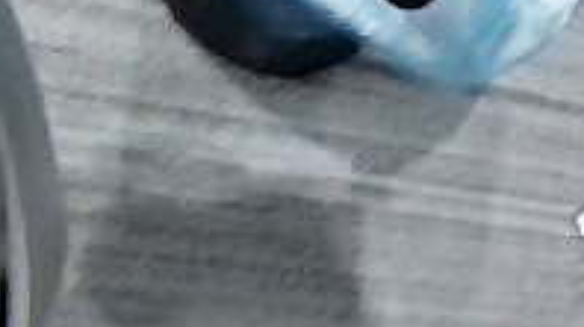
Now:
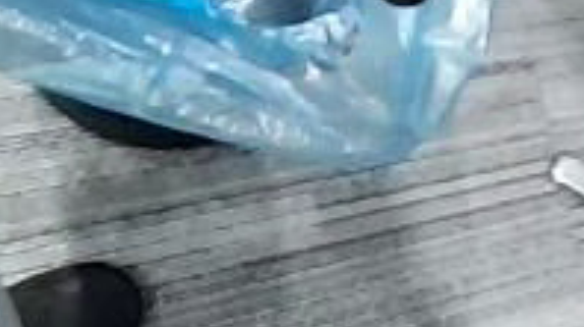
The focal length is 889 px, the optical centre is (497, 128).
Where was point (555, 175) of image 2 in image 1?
[580, 223]
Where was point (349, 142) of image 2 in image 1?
[422, 57]
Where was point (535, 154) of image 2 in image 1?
[568, 197]
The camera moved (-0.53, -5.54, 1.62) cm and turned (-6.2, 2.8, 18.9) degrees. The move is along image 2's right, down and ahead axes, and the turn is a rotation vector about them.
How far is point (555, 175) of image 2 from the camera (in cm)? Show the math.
Same point in image 1: (580, 223)
Lens distortion: small
Without the rotation = (580, 223) rotated by (6.2, -2.8, -18.9) degrees = (547, 103)
Shift in y = 103 − 175 = -72 px
Pixels from centre = 103 − 128 = -25 px
Depth = (focal length × move down − pixels from centre × move ahead) ÷ shift = (889 × (-5.54) − (-25) × 1.62) ÷ (-72) = (-4925.06 − (-40.5)) ÷ (-72) = -4884.56 ÷ (-72) = 67.8 cm
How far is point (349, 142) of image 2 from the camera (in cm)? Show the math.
Same point in image 1: (422, 57)
Lens distortion: small
Without the rotation = (422, 57) rotated by (6.2, -2.8, -18.9) degrees = (342, -4)
Shift in y = -4 − 142 = -146 px
Pixels from centre = -4 − 128 = -132 px
Depth = (focal length × move down − pixels from centre × move ahead) ÷ shift = (889 × (-5.54) − (-132) × 1.62) ÷ (-146) = (-4925.06 − (-213.84)) ÷ (-146) = -4711.22 ÷ (-146) = 32.3 cm
